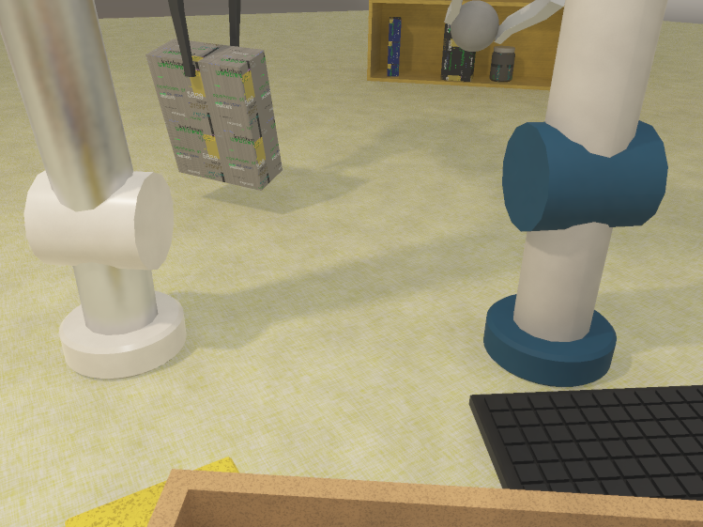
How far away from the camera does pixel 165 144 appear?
1.25 metres

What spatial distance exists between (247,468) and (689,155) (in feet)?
3.82

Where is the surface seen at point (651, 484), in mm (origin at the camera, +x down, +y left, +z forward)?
(157, -213, 423)

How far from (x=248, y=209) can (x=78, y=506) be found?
57.2 cm

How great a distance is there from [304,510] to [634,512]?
0.502ft

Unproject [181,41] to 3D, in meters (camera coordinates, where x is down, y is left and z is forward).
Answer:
(-0.279, 0.214, 0.741)

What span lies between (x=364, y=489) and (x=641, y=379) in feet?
1.25

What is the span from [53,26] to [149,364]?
11.58 inches

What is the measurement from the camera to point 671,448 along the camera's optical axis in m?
0.46

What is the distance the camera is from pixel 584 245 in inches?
19.88

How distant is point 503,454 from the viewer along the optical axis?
45.1cm

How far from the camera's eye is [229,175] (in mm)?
866

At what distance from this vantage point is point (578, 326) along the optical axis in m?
0.55

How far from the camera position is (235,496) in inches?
11.11

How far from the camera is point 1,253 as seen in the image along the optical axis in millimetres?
774

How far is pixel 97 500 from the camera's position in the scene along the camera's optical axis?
1.386ft

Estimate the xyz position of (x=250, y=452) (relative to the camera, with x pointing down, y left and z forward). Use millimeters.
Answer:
(149, 80, 466)

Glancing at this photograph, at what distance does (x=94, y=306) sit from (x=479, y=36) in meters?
0.53
